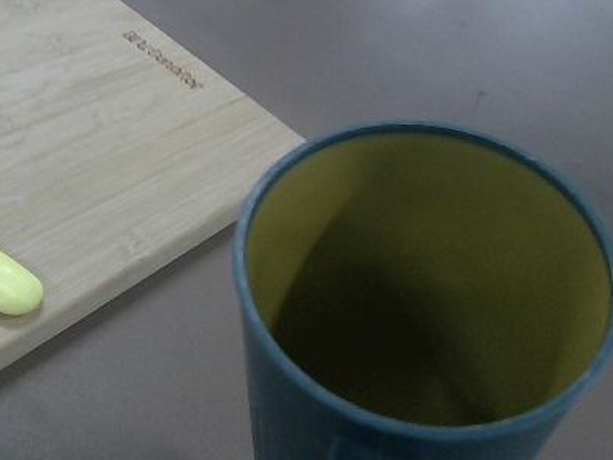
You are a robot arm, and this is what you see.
Query: Point (130, 366) is it farther from camera than point (282, 43)? Return JSON.
Result: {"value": false}
Query: How far away does point (131, 436) sit from the point where this was shot? Measure in centimetres. Return JSON.
Result: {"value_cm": 29.7}
Query: what's the real distance point (498, 60) to point (159, 123)
Measure in centimetres. Return JSON.
Result: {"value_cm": 34.2}
Query: need distance point (131, 436) to point (130, 366)
Measure in centimetres. Return JSON.
Result: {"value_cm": 3.3}
Query: depth from camera for point (498, 60)
Measure in centimetres. Return JSON.
Result: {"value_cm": 62.6}
Query: Which of these two is further from the camera: point (159, 123), point (160, 237)? Return JSON.
Result: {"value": "point (159, 123)"}
Query: For this image, determine the depth of point (147, 253). Measure in centimetres. Return JSON.
Result: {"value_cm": 34.5}
